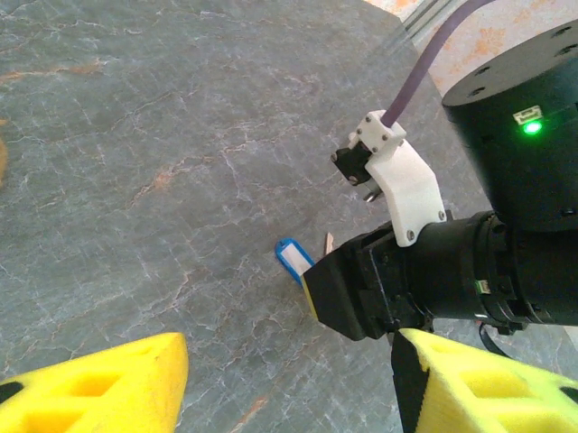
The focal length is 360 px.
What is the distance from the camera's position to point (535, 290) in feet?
0.488

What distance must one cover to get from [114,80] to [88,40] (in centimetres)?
3.9

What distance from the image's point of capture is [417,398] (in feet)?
0.251

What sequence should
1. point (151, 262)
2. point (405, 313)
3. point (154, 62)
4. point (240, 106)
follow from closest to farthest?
1. point (405, 313)
2. point (151, 262)
3. point (154, 62)
4. point (240, 106)

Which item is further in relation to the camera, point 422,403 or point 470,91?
point 470,91

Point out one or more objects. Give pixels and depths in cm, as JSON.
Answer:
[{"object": "blue tag", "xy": [291, 256], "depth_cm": 29.4}]

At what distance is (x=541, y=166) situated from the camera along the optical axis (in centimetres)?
12.2

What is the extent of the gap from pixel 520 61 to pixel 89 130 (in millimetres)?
248

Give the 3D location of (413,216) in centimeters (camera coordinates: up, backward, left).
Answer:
(0.1, -19.6, -7.1)

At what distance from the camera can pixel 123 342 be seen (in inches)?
7.93

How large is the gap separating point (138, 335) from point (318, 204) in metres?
0.196

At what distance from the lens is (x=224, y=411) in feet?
0.711

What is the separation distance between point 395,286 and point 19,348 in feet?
0.641

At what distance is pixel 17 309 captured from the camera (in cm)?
18.1

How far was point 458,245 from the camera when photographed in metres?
0.175

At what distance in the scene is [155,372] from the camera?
0.075m

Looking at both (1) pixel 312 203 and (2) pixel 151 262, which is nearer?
(2) pixel 151 262

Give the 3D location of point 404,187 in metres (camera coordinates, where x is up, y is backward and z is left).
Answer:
(0.017, -0.196, -0.066)
